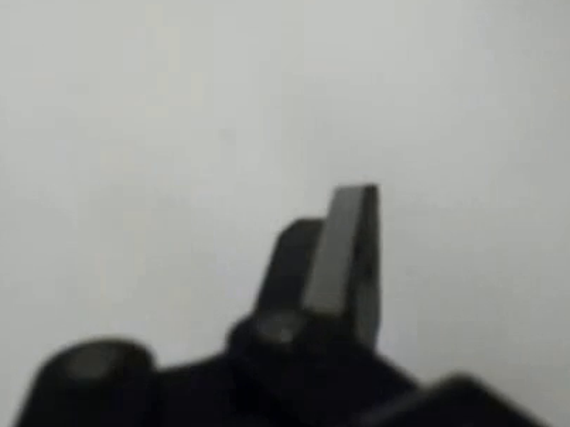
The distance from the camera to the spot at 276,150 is 47.6 cm.
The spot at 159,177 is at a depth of 48.7 cm.
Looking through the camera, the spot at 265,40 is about 46.4 cm away.
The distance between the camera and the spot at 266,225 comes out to 48.4 cm.
